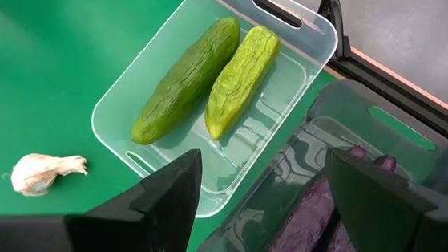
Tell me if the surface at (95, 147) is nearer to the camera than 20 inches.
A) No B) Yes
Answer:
B
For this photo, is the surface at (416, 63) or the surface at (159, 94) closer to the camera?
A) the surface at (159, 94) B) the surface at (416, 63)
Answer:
A
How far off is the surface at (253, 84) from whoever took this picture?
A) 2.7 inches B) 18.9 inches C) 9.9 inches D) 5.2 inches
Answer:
C
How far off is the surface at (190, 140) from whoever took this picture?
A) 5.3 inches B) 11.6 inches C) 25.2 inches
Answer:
B
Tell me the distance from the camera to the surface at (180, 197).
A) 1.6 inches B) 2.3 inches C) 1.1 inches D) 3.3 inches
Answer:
D
